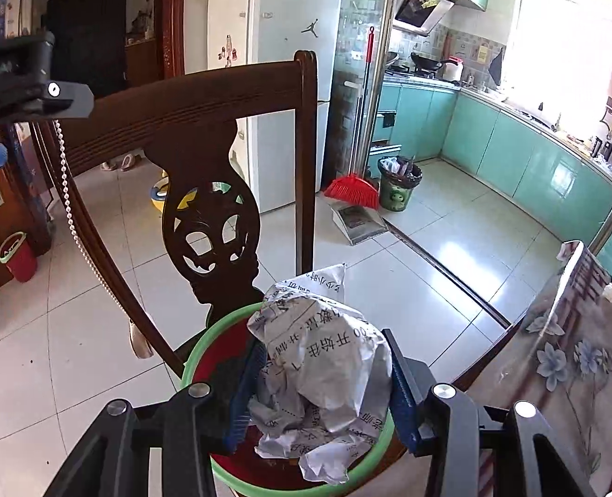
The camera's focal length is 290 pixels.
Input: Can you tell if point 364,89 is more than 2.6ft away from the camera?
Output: Yes.
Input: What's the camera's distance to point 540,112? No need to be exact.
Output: 5ft.
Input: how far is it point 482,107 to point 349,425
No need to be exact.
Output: 9ft.
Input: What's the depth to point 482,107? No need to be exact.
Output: 6ft.
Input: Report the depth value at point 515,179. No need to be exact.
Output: 6ft.
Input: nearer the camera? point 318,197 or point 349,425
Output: Point 349,425.
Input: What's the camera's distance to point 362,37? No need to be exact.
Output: 4ft.
